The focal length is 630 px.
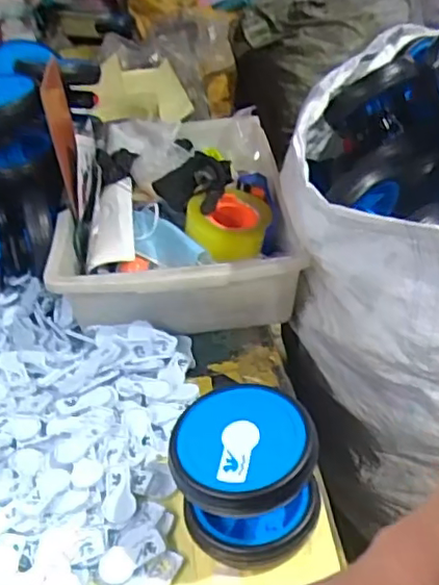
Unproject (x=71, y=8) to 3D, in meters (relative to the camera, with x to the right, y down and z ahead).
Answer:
(-0.517, -0.988, 2.256)

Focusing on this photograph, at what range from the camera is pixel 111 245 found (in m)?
0.86

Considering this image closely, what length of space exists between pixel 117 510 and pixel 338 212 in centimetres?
37.3

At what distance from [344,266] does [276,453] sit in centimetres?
23.9

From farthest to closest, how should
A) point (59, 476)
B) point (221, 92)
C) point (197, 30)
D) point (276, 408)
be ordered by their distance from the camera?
1. point (221, 92)
2. point (197, 30)
3. point (59, 476)
4. point (276, 408)

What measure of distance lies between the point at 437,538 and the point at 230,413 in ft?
0.88

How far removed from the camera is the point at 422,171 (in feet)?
2.55

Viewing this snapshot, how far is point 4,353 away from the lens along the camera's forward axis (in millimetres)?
843

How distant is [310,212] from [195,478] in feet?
1.01

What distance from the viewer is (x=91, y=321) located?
0.84 metres

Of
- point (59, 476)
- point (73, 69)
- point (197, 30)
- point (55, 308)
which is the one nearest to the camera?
point (59, 476)

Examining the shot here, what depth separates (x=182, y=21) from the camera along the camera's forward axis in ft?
7.26

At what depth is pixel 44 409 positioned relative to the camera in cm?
74.6

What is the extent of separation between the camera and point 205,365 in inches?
32.25

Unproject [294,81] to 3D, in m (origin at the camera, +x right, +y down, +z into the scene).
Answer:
(0.252, -0.702, 2.130)

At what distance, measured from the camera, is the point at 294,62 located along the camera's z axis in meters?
2.16

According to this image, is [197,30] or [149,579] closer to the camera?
[149,579]

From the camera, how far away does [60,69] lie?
100.5 cm

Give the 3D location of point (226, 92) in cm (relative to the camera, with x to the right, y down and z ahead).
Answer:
(2.6, -74.3, 237.7)

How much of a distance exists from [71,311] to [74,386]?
142 mm

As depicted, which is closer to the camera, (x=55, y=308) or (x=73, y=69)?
(x=55, y=308)

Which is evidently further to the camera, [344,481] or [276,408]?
[344,481]

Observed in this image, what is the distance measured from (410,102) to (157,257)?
413 mm
